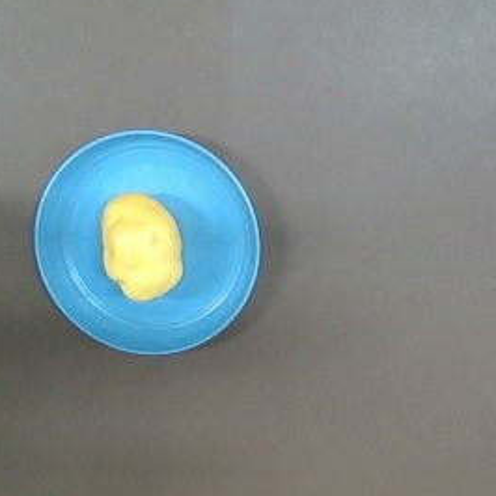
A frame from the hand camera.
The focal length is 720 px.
The breadth of the lumpy yellow potato is about 6 centimeters.
The overall length of the lumpy yellow potato works out to 9 centimeters.
The lumpy yellow potato has a depth from the camera of 59 centimeters.
